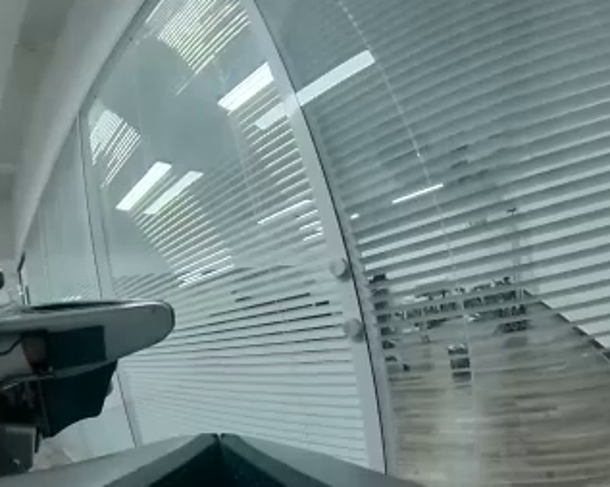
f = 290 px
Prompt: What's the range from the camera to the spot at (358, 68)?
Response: Around 485mm.

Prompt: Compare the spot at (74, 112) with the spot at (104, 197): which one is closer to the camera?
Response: The spot at (104, 197) is in front.

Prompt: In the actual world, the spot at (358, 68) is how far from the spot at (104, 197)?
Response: roughly 958mm

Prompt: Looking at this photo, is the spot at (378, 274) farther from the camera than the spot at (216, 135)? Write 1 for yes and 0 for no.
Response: 0

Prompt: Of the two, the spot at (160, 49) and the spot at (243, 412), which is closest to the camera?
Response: The spot at (243, 412), I think.

